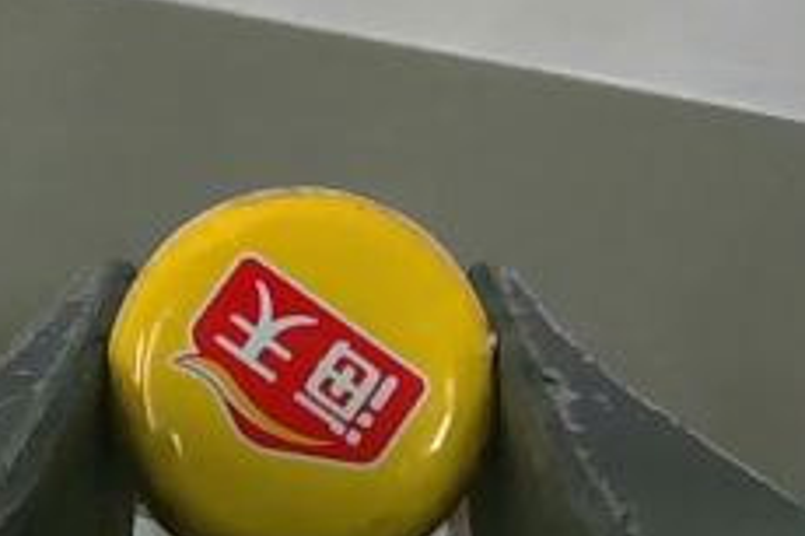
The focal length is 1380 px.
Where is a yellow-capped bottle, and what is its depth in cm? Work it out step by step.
Location: (302, 345)
Endpoints: (124, 433), (488, 363)
Size in pixels = sqrt((488 - 124)^2 + (433 - 363)^2) = 371 px
True size ≈ 3.1 cm
Depth = focal length * true size / size in pixels = 1380 * 3.1 / 371 = 11.5 cm
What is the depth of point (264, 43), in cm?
56.7
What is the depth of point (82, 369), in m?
0.110
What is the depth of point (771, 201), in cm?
51.4
